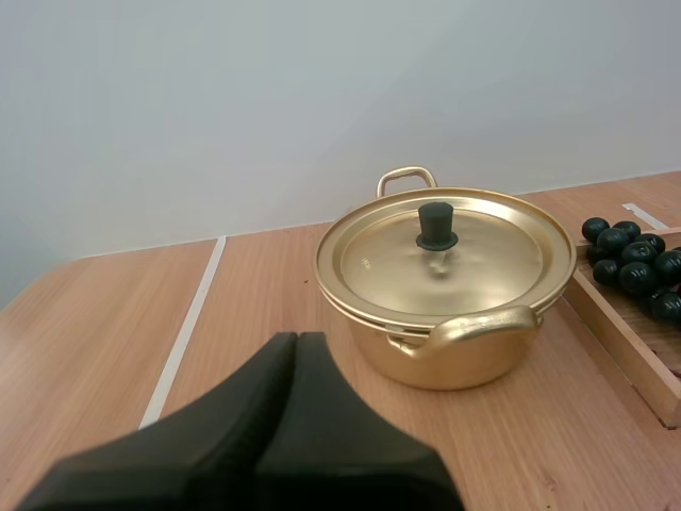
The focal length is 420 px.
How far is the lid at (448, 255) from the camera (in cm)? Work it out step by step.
Actual size ≈ 16.6 cm
Opposite edges: (317, 276), (568, 236)
Apparent size = √((568 - 317)² + (276 - 236)²) = 254 px
Distance = focal length · actual size / apparent size = 420 · 16.6 / 254 = 27.4 cm
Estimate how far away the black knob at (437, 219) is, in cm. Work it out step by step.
Actual size ≈ 3.2 cm
Opposite edges: (437, 202), (437, 250)
Apparent size = 250 - 202 = 48 px
Distance = focal length · actual size / apparent size = 420 · 3.2 / 48 = 28.0 cm
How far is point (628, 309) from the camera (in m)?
0.296
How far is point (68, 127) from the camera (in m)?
0.427
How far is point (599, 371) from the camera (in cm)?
26.6
